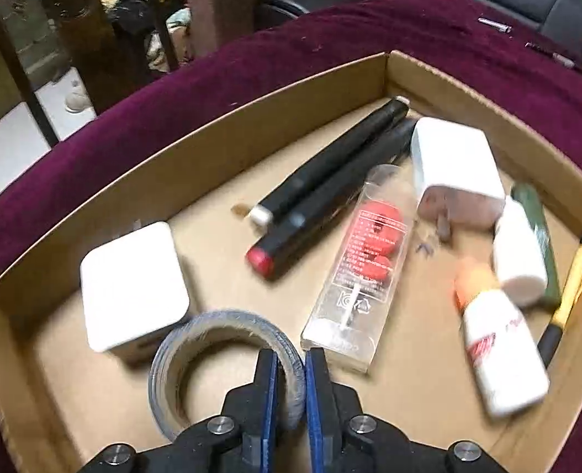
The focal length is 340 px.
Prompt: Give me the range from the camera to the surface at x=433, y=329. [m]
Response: around 0.133 m

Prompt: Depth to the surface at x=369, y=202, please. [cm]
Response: around 15.6 cm

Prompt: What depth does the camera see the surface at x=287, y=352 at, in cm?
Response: around 11.2 cm

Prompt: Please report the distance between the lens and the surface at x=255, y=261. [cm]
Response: around 14.0 cm

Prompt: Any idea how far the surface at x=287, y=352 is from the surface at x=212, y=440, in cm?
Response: around 5.0 cm

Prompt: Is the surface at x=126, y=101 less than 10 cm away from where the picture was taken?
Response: no

